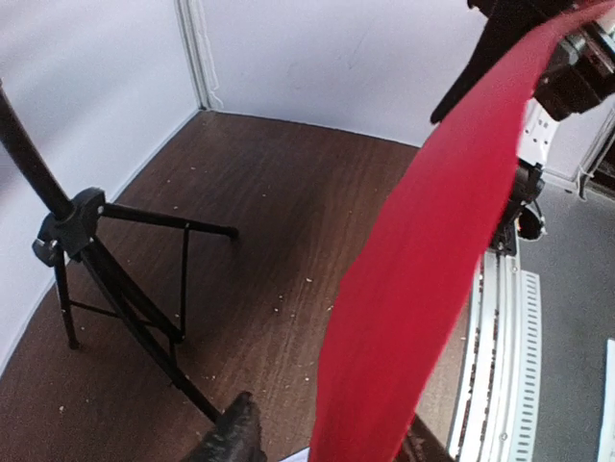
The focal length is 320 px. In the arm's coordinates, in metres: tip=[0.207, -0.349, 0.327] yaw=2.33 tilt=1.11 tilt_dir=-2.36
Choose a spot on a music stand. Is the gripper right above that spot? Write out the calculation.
Music stand: pixel (67, 231)
Going straight down, the gripper lands at: (327, 448)
Gap right in the picture ≈ -0.189 m
Gap up in the picture ≈ 0.108 m
Picture right, in the arm's axes = (cos(yaw), sin(yaw)) = (cos(2.33), sin(2.33)) = (-0.688, 0.725)
Picture up, in the arm's axes = (-sin(yaw), cos(yaw)) = (-0.725, -0.688)
Move = gap right * picture right + gap up * picture up = -0.189 * (-0.688, 0.725) + 0.108 * (-0.725, -0.688) = (0.052, -0.211) m
Goal = tip + move = (0.207, -0.349) + (0.052, -0.211) = (0.259, -0.560) m
Distance to move = sqrt(0.052^2 + (-0.211)^2) = 0.217 m
Lined up (within 0.02 m)? 0.217 >= 0.02, so no
